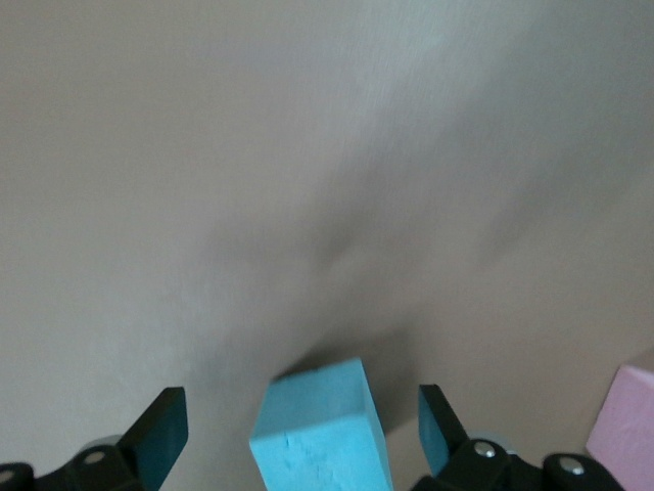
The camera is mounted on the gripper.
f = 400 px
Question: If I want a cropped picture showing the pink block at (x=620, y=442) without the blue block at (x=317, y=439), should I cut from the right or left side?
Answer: left

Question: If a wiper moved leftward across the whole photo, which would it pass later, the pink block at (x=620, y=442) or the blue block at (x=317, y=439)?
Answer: the blue block

